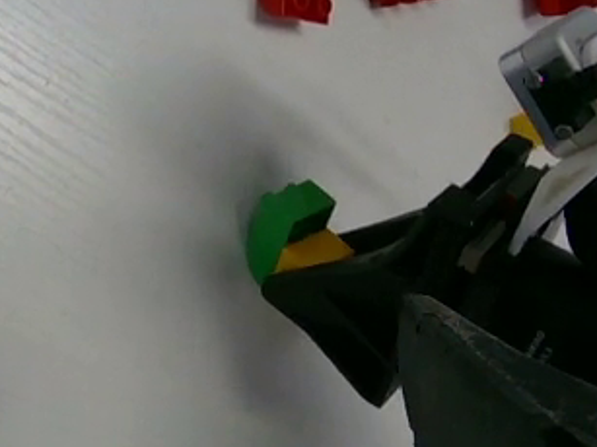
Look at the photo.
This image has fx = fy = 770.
Work out how far the surface at (491,319) is from the surface at (98,55). In cm, please. Use a full sentence.
Answer:
A string stretched from the surface at (491,319) to the surface at (98,55) would measure 18.7cm.
Which object has the greater depth, the surface at (288,41) or the surface at (551,298)? Use a full sentence.
Answer:
Of the pair the surface at (288,41) and the surface at (551,298), the one farther out is the surface at (288,41).
what is the distance from camera to the surface at (459,10) minus the distance to the surface at (491,319)
In cm, please. Use a full sentence.
Answer:
The extra depth of the surface at (459,10) over the surface at (491,319) is 19.1cm.
How far would I have to move to get from the surface at (459,10) to the surface at (551,298) in a straight line (cm)? Use a full sentence.
Answer:
The surface at (551,298) lies at a distance from the surface at (459,10) of about 25.1cm.
Give the 3D distance separating the surface at (152,74) and the surface at (496,201). In cm, please. Use a full sentence.
Answer:
distance from the surface at (152,74) to the surface at (496,201) is roughly 15.3cm
Is distance camera to the surface at (152,74) smaller than 16cm? Yes or no?
Answer:
no
